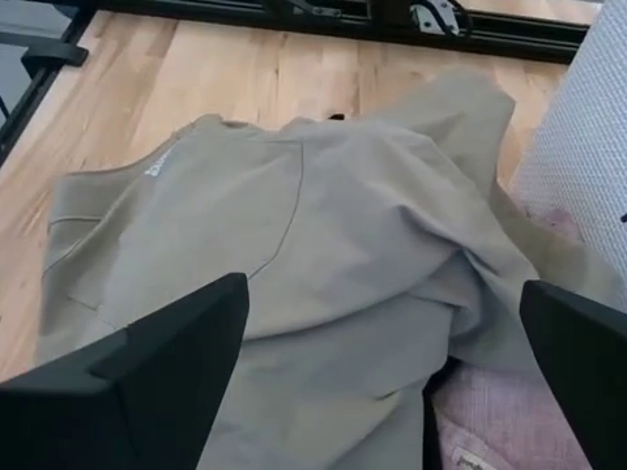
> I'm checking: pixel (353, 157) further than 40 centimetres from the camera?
No
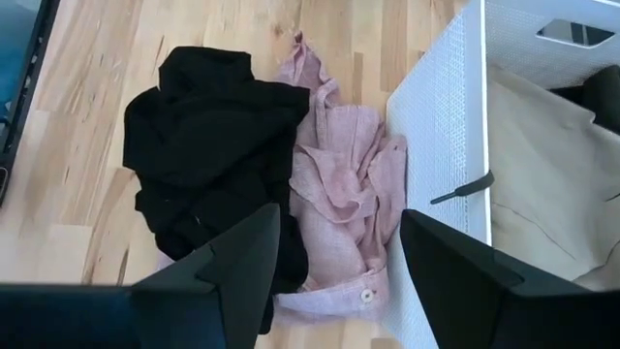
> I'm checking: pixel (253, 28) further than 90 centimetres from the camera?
No
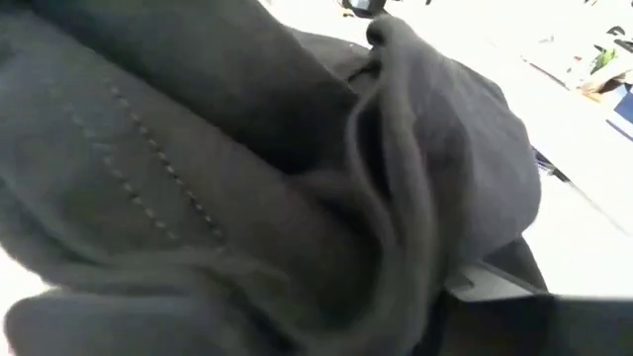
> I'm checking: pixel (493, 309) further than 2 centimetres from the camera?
Yes
